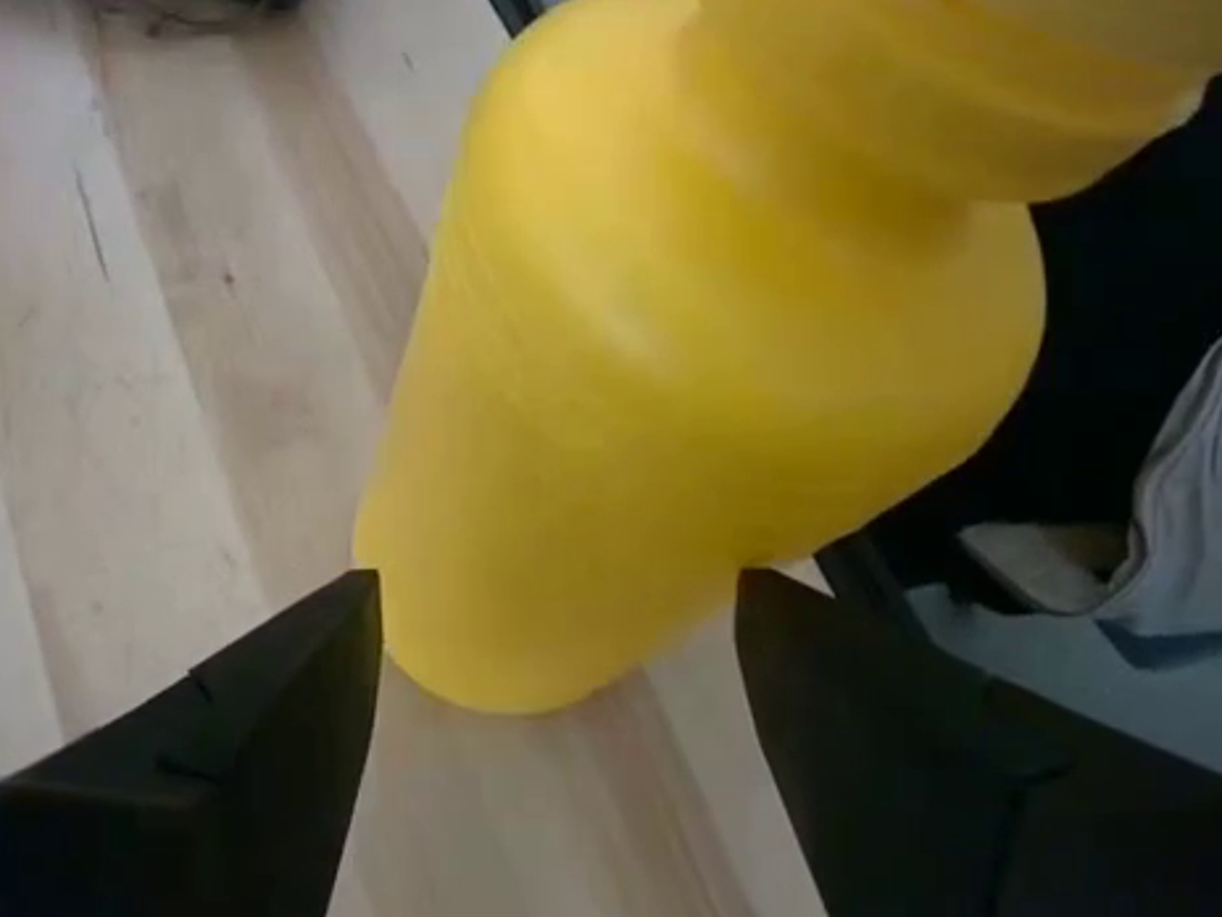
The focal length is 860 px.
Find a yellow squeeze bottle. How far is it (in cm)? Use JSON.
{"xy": [730, 314], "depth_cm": 7.9}
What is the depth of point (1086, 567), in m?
0.583
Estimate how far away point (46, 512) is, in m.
0.189
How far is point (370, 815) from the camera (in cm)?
17.8
